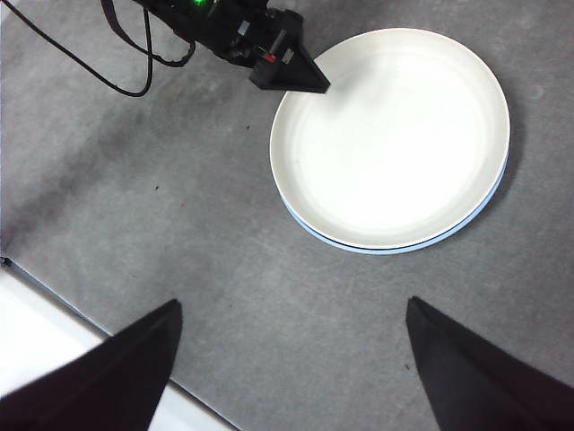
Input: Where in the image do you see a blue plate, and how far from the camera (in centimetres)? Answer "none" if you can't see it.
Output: (316, 234), 36 cm
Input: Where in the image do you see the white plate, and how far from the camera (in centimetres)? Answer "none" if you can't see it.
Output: (391, 135), 38 cm
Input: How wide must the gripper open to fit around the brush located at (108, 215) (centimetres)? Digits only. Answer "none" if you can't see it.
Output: none
